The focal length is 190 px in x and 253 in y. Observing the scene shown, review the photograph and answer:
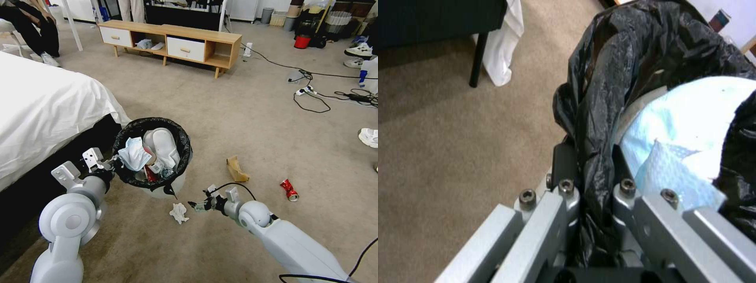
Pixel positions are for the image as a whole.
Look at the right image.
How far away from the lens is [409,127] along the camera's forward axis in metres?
0.50

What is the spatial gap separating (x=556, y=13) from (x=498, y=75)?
2.340ft

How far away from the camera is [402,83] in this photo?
0.53 metres

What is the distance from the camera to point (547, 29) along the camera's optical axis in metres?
1.08

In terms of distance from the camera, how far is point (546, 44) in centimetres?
101.0

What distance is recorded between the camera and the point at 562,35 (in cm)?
114.1

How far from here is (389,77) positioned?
522mm

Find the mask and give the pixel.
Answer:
[681,149]

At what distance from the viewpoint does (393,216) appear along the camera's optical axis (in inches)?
16.12

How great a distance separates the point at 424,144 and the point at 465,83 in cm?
21.4

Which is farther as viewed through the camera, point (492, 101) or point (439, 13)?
point (492, 101)

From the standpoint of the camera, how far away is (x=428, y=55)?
2.008 feet

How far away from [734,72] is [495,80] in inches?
26.89

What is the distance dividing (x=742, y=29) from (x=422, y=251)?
4.80 meters

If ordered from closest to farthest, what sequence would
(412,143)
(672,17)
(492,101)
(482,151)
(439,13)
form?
(672,17)
(439,13)
(412,143)
(482,151)
(492,101)

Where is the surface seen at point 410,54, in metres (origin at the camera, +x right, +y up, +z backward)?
(-0.483, 0.201, -0.581)

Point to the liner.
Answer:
(610, 78)

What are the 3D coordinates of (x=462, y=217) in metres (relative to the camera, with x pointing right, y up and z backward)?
(-0.264, -0.144, -0.477)

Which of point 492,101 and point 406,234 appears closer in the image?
point 406,234
